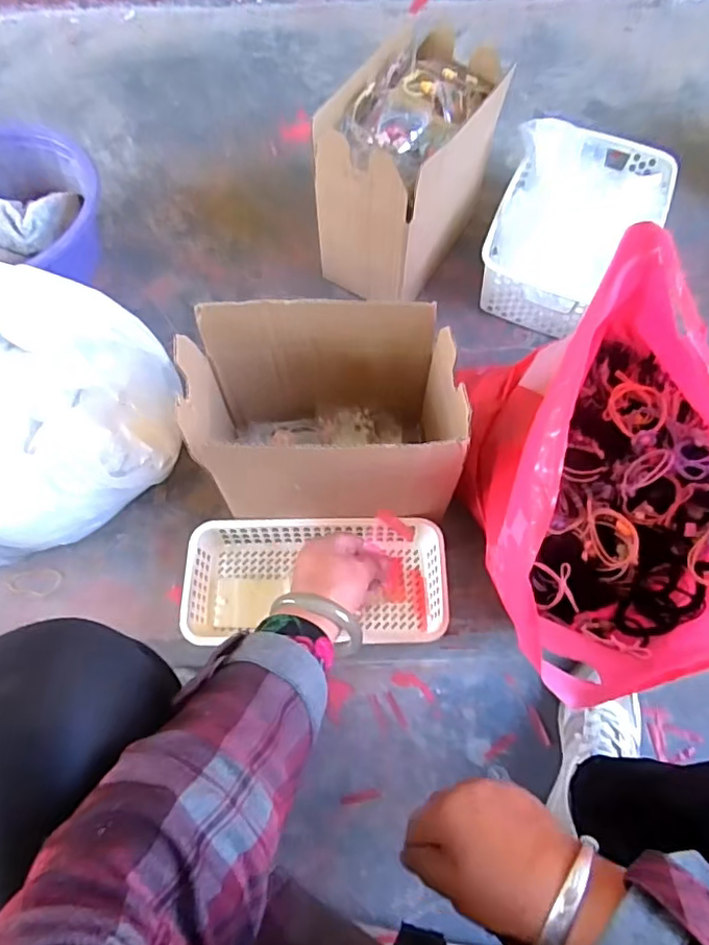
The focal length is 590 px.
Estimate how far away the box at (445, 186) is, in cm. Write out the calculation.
Endpoints: (408, 25), (333, 284)
Actual size ~ 34.8 cm
Size in the image = sqrt((408 - 333)**2 + (284 - 25)**2) = 270 px
Distance from the camera = focal length * actual size / size in the image = 590 * 34.8 / 270 = 76.0 cm
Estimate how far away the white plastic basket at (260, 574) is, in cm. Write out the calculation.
Endpoints: (181, 586), (448, 583)
Actual size ~ 28.4 cm
Size in the image = sqrt((448 - 181)**2 + (586 - 583)**2) = 267 px
Distance from the camera = focal length * actual size / size in the image = 590 * 28.4 / 267 = 62.8 cm
